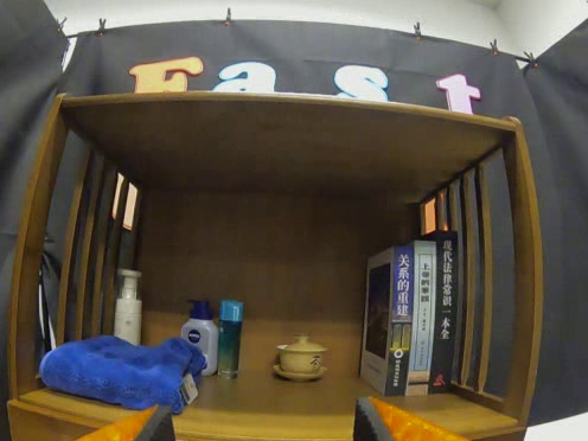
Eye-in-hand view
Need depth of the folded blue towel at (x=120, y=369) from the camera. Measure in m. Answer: 0.365 m.
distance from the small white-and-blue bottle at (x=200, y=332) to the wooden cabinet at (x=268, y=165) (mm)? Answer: 331 mm.
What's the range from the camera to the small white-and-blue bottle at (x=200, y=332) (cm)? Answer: 60.2 cm.
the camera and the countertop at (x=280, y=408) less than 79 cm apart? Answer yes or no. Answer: Yes.
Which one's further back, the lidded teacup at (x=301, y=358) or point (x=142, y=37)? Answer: Point (x=142, y=37).
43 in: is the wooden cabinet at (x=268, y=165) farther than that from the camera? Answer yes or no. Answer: No.
